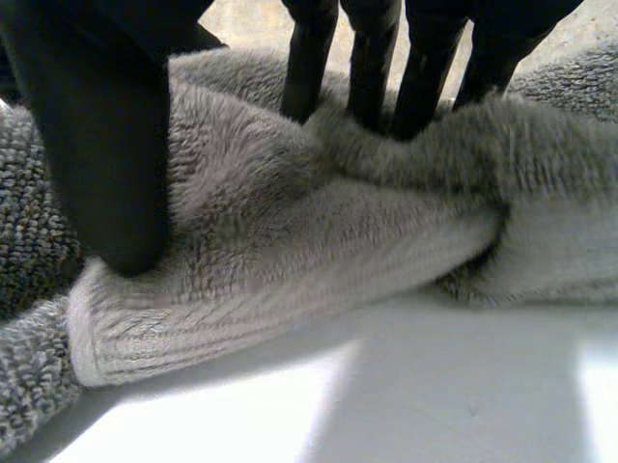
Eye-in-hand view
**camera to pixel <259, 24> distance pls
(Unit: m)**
0.737 meters

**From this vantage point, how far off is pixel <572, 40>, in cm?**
51.9 centimeters

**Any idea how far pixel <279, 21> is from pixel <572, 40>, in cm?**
47.8 centimeters

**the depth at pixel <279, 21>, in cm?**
71.4 centimeters

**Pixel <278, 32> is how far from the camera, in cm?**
72.4 centimeters

